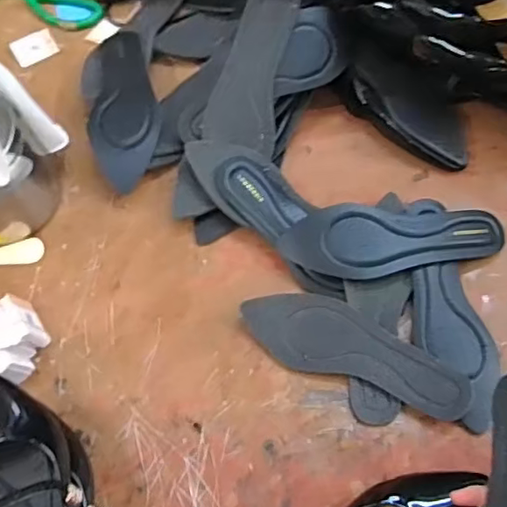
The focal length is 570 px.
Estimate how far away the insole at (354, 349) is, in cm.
55.7
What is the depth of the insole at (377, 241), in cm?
58.5
